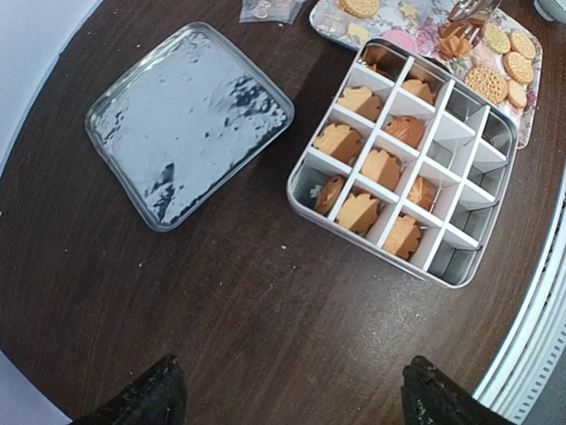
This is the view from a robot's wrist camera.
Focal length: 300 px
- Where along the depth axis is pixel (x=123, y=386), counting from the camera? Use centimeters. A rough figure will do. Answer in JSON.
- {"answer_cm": 28}
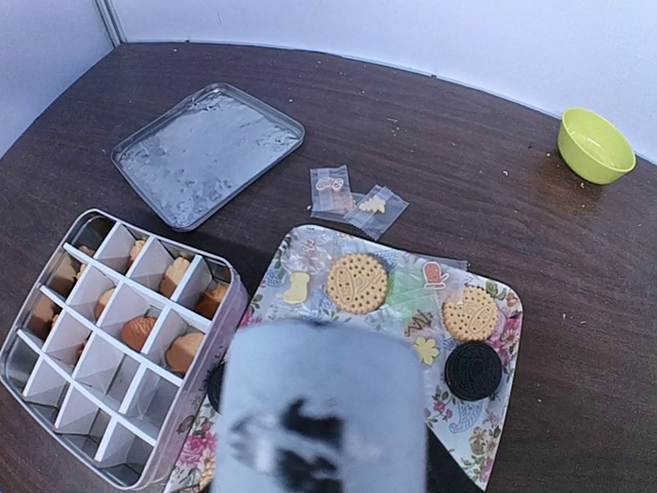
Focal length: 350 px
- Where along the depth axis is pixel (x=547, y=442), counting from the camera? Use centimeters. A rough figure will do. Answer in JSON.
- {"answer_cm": 21}
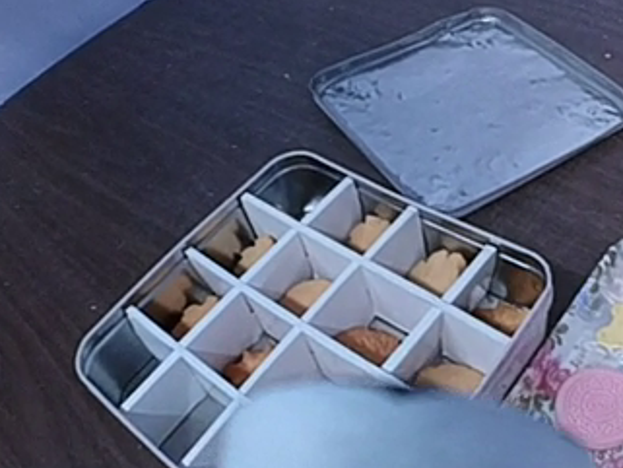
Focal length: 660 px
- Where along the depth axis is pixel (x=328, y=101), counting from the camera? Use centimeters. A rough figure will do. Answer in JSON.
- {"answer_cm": 50}
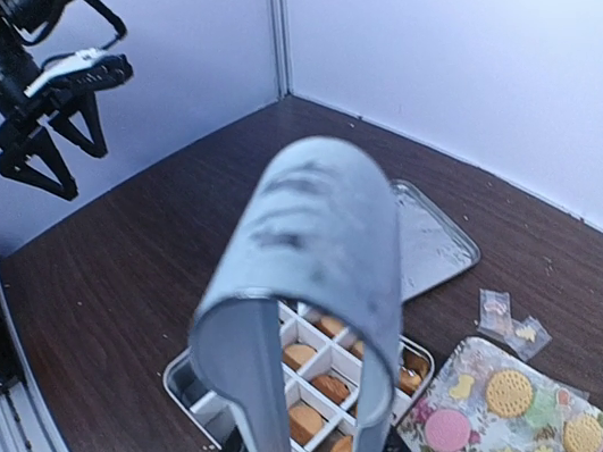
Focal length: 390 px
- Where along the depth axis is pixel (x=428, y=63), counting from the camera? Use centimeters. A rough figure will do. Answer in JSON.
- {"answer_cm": 60}
